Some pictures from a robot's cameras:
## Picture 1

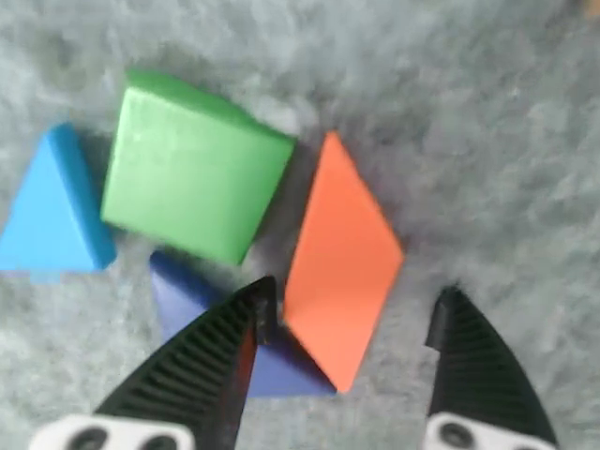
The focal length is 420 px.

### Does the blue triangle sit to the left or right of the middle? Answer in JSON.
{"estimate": "left"}

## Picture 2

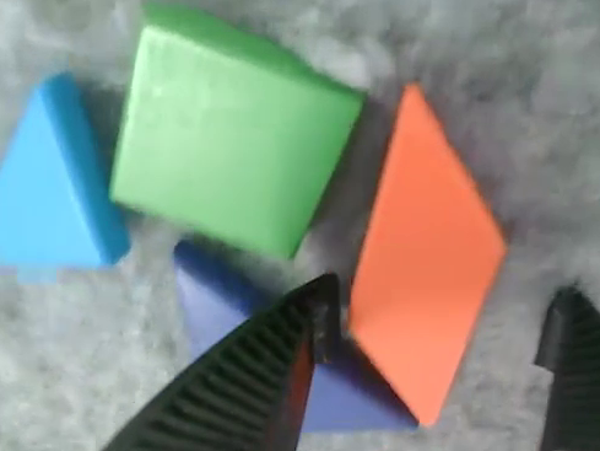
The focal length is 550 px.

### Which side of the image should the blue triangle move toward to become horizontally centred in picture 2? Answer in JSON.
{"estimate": "right"}

